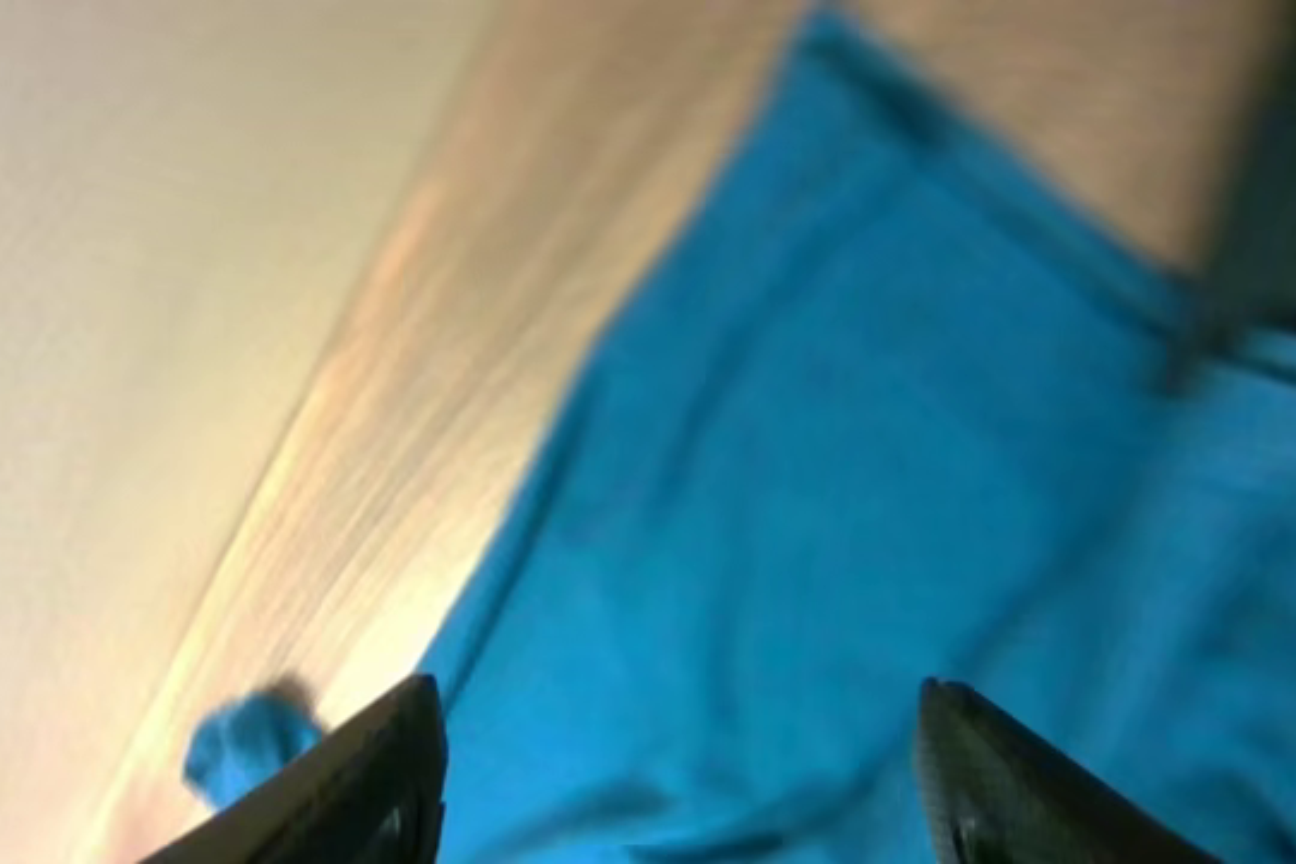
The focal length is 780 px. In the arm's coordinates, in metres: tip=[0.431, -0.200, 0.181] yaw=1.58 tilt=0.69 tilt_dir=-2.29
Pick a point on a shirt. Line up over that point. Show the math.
Shirt: pixel (850, 481)
Spot straight below the gripper: (1000, 543)
Offset right in the picture ≈ -0.052 m
Offset up in the picture ≈ 0.018 m
Picture right, in the arm's axes = (cos(yaw), sin(yaw)) = (cos(1.58), sin(1.58)) = (-0.009, 1.000)
Picture up, in the arm's axes = (-sin(yaw), cos(yaw)) = (-1.000, -0.009)
Move = offset right × picture right + offset up × picture up = -0.052 × (-0.009, 1.000) + 0.018 × (-1.000, -0.009) = (-0.018, -0.052) m
Goal = tip + move = (0.431, -0.200) + (-0.018, -0.052) = (0.413, -0.252) m
Distance to move = √((-0.018)² + (-0.052)²) = 0.055 m
Lined up before moving (within 0.02 m)? 0.055 ≥ 0.02, so no
